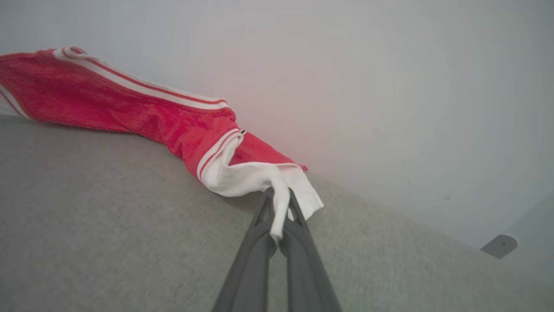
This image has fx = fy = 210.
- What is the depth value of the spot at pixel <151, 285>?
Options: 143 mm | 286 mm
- 143 mm
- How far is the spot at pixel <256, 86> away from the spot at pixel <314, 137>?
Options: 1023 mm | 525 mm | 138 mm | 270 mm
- 138 mm
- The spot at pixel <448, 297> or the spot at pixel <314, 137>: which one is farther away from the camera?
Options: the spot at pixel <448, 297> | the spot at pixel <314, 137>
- the spot at pixel <314, 137>
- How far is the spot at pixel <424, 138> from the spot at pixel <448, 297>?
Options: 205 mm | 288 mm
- 205 mm
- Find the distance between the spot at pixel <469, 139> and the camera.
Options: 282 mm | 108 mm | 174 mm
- 282 mm
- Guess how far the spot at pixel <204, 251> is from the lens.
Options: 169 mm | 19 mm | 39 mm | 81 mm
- 169 mm
